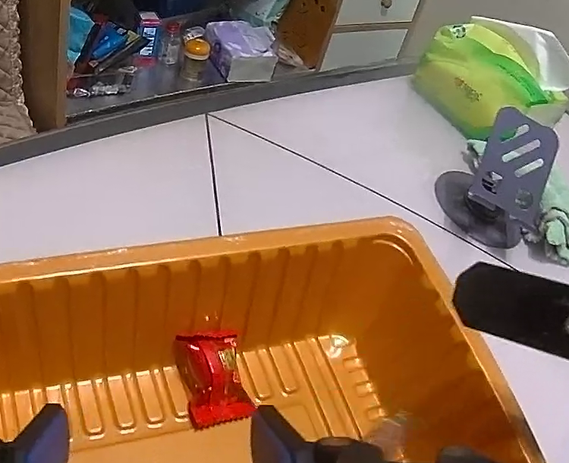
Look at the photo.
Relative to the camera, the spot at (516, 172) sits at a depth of 415 millimeters.
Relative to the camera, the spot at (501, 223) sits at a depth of 466 millimeters.
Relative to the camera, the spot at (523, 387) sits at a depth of 352 millimeters.
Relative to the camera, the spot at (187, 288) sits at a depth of 256 millimeters.
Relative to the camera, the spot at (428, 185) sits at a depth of 471 millimeters.
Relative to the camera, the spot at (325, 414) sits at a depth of 290 millimeters.
